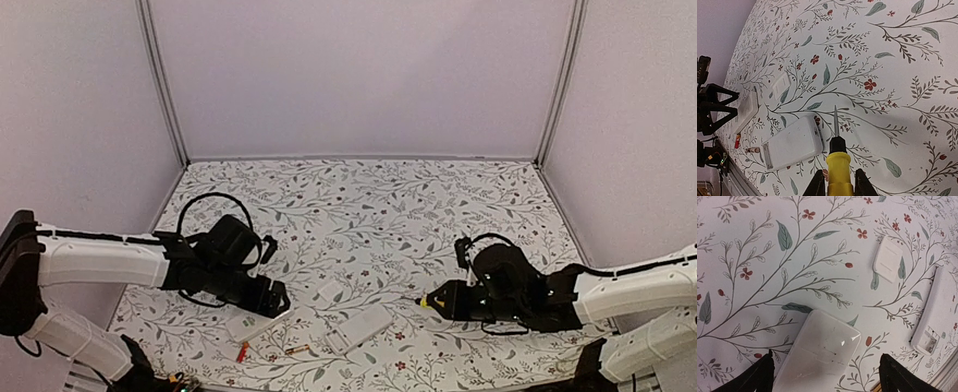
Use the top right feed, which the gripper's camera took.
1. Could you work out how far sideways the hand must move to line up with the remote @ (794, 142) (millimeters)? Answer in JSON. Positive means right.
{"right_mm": -59}
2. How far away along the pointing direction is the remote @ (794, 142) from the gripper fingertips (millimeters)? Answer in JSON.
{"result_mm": 89}
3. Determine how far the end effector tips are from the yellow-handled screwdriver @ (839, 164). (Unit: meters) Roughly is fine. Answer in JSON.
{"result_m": 0.01}
